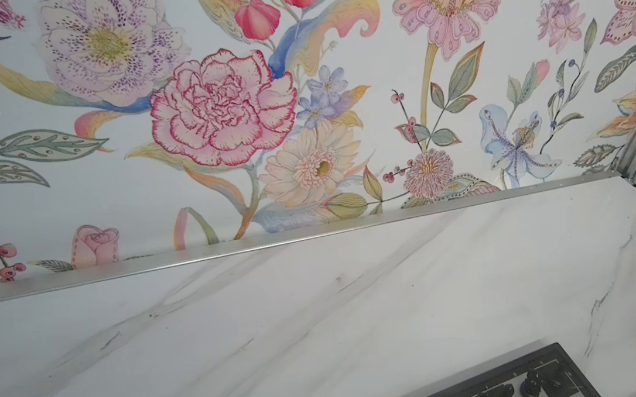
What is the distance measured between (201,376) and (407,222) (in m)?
0.32

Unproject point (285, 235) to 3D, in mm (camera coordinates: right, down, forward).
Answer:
(-39, 49, 567)

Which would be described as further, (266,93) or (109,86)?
(266,93)

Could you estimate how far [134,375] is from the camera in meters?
0.41

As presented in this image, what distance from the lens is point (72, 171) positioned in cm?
48.6

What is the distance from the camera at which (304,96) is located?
0.50 m

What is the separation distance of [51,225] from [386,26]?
0.44m

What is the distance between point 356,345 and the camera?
0.42 metres

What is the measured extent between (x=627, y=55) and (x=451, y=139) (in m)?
0.34

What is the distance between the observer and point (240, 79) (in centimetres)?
47.6

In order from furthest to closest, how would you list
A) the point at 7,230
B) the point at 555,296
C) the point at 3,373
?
the point at 7,230 → the point at 555,296 → the point at 3,373

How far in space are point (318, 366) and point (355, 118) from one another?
29.5 centimetres

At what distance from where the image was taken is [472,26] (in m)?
0.50

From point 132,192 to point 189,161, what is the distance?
0.232ft

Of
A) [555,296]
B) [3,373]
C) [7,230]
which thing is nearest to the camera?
[3,373]

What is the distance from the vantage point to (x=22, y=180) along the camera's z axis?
479 millimetres

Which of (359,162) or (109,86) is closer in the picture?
(109,86)

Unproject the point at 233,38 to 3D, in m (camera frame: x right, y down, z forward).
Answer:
(-0.083, -0.158, 0.450)

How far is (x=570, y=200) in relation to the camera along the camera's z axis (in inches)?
24.06

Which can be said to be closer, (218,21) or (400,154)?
(218,21)

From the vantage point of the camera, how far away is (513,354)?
1.316 feet

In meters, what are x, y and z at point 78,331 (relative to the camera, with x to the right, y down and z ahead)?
(-0.233, 0.127, 0.457)

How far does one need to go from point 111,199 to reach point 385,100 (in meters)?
0.35
